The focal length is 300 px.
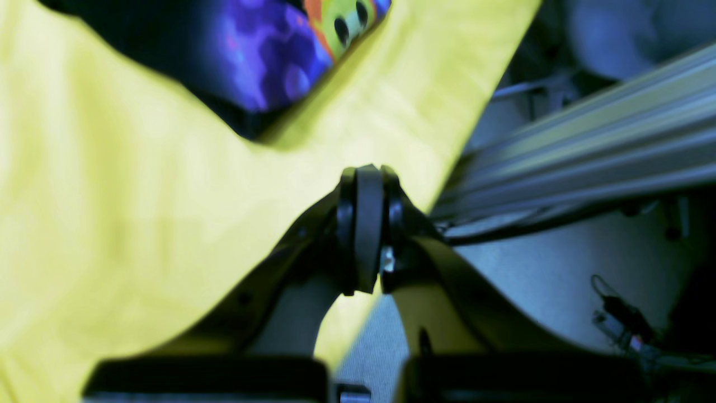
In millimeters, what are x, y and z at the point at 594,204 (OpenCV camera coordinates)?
(195, 0, 255)

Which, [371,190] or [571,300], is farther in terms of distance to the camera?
[571,300]

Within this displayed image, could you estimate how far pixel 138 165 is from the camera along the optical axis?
0.639 ft

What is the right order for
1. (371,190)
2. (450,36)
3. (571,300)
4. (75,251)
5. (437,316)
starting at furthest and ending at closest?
(571,300) → (450,36) → (75,251) → (371,190) → (437,316)

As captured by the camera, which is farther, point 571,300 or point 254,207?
point 571,300

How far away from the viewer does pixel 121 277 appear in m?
0.183

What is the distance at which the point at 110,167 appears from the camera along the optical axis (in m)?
0.189

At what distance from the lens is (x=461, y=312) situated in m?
0.060

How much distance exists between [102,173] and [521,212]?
35.7 cm

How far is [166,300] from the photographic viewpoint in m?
0.189

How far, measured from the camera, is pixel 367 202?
97 mm

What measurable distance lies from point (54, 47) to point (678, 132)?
1.282 feet

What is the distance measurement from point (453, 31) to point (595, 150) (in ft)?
0.601

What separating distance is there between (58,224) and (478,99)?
34.5 centimetres

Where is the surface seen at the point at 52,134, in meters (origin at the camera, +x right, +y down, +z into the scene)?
(-0.190, -0.043, 0.181)

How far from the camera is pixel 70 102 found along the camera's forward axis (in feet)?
0.613

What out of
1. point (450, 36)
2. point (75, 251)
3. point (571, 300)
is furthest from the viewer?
point (571, 300)

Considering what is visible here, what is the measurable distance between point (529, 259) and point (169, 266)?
1.425 meters

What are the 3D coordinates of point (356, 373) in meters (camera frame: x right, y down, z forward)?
(-0.025, 0.558, 1.002)

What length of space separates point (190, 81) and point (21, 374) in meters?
0.194

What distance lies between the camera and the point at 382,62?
0.272m

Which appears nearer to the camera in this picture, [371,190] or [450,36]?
[371,190]

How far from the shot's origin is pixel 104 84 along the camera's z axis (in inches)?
7.65
